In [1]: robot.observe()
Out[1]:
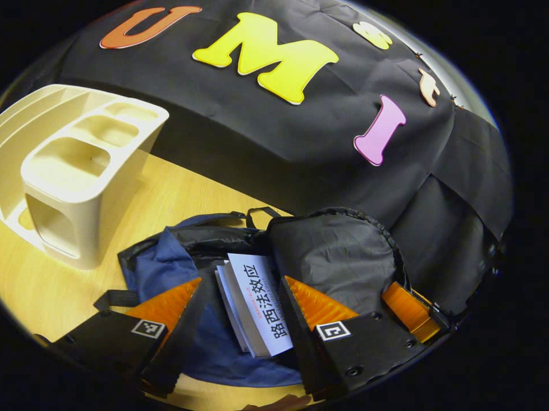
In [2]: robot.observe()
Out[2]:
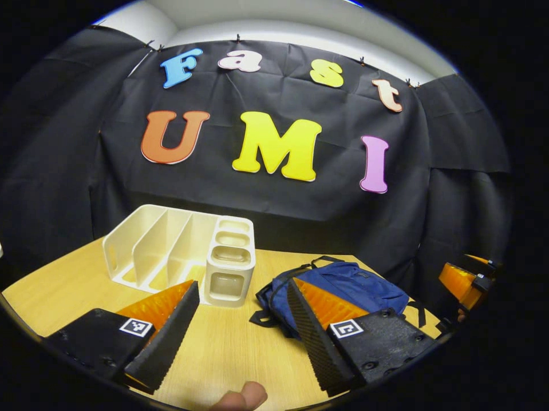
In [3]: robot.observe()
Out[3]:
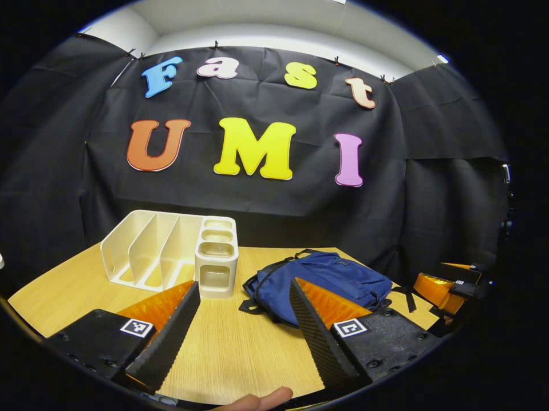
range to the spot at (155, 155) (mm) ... 581
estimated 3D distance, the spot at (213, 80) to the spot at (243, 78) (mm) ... 132
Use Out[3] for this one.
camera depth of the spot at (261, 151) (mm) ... 689
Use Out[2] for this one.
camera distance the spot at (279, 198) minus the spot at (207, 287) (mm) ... 354
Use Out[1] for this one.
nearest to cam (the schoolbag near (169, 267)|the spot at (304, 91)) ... schoolbag near (169, 267)
